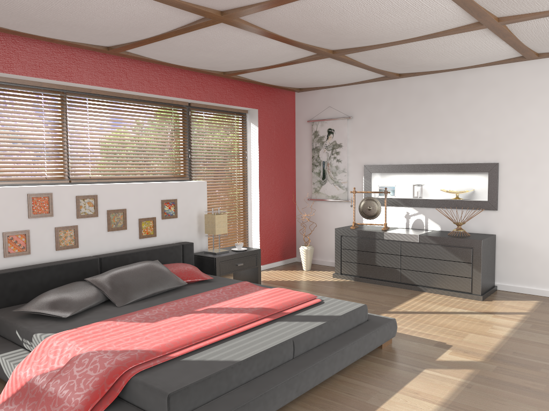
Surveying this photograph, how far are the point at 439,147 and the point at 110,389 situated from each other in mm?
4428

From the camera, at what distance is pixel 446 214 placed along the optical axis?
215 inches

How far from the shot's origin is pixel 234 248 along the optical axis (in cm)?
539

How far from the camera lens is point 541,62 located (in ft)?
15.6

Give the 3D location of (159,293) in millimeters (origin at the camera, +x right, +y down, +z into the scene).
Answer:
(-927, 711, 3834)

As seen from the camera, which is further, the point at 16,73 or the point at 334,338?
the point at 16,73

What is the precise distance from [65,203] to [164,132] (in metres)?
1.54

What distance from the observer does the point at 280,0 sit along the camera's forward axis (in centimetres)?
294

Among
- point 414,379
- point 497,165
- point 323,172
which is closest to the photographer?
point 414,379

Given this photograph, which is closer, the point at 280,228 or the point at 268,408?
the point at 268,408

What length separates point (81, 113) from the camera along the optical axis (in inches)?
176

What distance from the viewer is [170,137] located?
17.3 feet

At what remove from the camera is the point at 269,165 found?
6321 mm

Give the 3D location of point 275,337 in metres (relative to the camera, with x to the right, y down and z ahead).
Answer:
(0.00, 0.79, 2.85)

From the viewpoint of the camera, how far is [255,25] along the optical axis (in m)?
3.50

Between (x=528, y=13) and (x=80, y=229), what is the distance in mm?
3907

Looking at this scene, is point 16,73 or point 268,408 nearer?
point 268,408

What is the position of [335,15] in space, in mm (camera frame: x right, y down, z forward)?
(404, -1263, 3159)

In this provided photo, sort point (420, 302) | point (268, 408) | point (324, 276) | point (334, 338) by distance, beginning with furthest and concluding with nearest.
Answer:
point (324, 276), point (420, 302), point (334, 338), point (268, 408)

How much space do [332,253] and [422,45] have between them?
322cm

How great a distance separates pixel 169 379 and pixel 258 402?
1.50 ft

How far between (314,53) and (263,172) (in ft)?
7.06

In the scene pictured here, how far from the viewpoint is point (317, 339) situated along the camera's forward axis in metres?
3.03
